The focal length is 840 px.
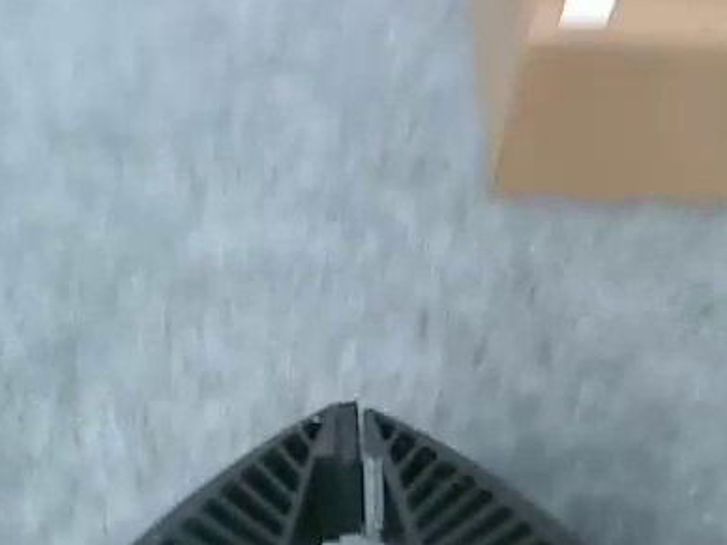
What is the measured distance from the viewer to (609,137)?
0.813 ft

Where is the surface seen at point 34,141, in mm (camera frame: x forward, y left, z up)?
(287, 108, 43)

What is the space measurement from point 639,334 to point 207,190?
143 millimetres

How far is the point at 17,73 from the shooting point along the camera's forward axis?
0.306 metres

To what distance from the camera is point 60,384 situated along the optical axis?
9.26 inches

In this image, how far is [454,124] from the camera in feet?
0.967

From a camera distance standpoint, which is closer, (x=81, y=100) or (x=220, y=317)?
(x=220, y=317)

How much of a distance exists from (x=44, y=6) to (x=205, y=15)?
0.060m

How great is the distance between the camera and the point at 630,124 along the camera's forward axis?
0.797 feet

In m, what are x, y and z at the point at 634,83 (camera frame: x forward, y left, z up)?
(0.230, -0.075, 0.052)

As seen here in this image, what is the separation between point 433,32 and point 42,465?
20.5 cm

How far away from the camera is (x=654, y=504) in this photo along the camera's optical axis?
21.6 cm

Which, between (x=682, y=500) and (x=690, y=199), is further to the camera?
(x=690, y=199)

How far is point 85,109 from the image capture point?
29.6 centimetres

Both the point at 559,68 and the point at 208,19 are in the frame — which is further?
the point at 208,19

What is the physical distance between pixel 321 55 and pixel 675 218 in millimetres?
140

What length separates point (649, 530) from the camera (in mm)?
212
